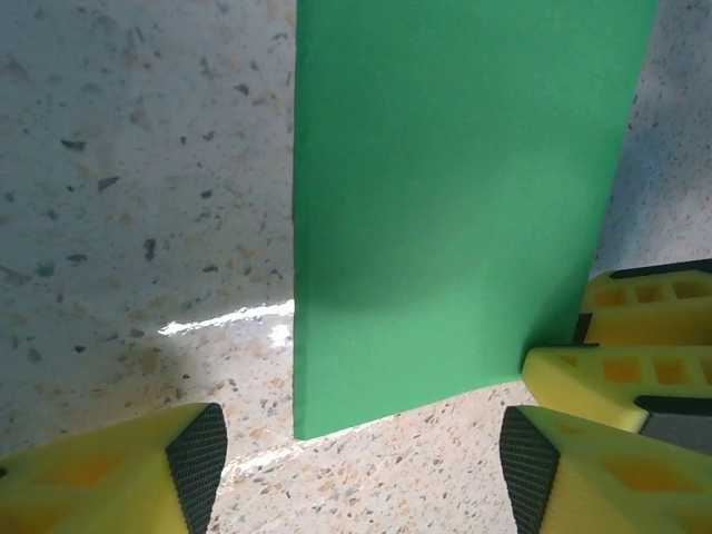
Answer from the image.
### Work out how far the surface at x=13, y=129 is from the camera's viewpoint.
The z-distance from the camera to the surface at x=13, y=129 is 66 mm.

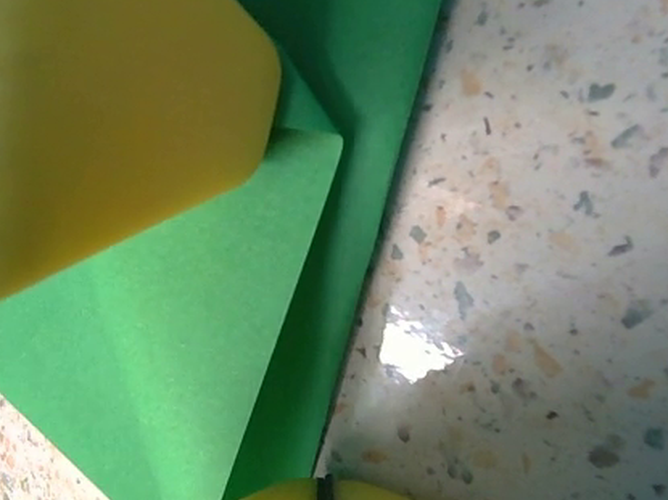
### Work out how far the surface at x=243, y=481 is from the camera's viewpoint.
The z-distance from the camera to the surface at x=243, y=481 is 100 mm.

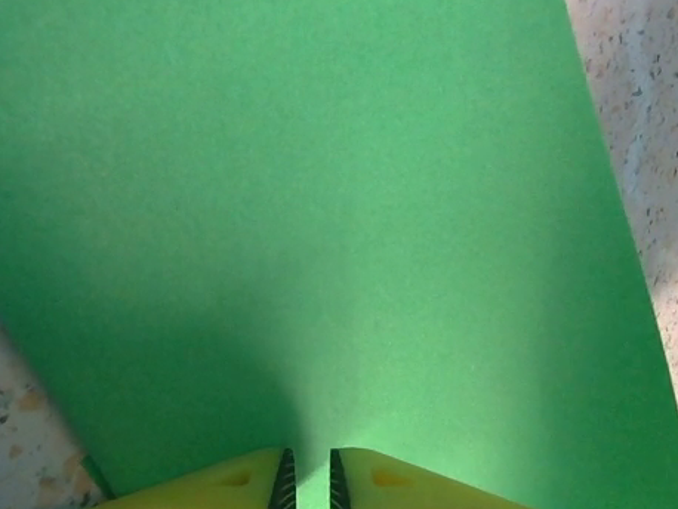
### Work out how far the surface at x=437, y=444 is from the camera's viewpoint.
The z-distance from the camera to the surface at x=437, y=444 is 121 mm.

